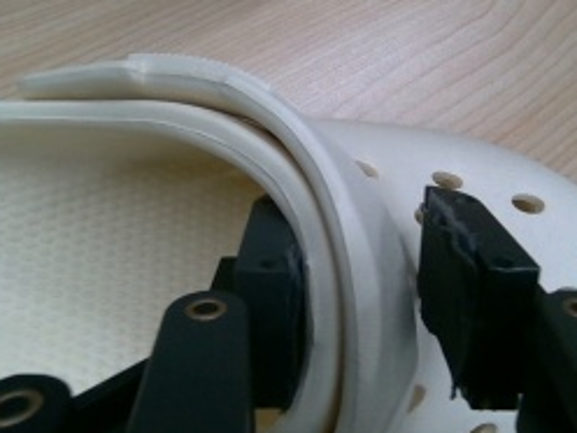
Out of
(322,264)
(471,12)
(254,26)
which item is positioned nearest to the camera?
(322,264)

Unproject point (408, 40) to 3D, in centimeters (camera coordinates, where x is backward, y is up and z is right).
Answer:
(-20.7, 7.3, 5.0)

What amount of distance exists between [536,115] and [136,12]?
166 mm

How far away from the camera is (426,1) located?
0.701 feet

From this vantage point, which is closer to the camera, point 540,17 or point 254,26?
point 254,26

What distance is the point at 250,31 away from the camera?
195 millimetres

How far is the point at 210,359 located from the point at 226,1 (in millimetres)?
167

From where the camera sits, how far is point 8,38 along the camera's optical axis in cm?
17.8

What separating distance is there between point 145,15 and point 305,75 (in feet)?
0.21

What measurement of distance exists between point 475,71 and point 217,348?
0.19 meters

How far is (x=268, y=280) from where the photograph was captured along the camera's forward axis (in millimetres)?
77

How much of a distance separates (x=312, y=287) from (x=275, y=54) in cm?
13.0

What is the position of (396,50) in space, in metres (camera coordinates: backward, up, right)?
(-0.205, 0.068, 0.044)

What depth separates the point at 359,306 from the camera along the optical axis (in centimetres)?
8.8

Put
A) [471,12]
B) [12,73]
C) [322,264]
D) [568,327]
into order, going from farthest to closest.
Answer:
[471,12] > [12,73] > [322,264] > [568,327]

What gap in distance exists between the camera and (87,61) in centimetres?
18.1

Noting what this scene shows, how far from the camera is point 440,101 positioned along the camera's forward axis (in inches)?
8.04

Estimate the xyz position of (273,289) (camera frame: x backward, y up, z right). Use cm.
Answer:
(-7.7, -1.1, -0.2)

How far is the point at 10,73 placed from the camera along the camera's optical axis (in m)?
0.18

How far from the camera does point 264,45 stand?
0.20 metres

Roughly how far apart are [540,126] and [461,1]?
0.06 m

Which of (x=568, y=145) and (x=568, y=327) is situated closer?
(x=568, y=327)

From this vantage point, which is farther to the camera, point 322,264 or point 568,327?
point 322,264
